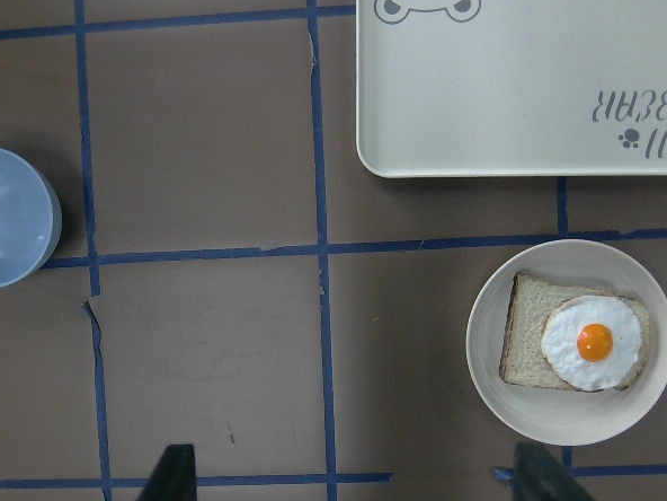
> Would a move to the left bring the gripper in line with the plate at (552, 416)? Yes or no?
No.
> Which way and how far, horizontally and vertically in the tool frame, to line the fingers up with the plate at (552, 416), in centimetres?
23.0 centimetres right, then 12.8 centimetres down.
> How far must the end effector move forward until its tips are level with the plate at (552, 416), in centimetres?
About 34.8 centimetres.
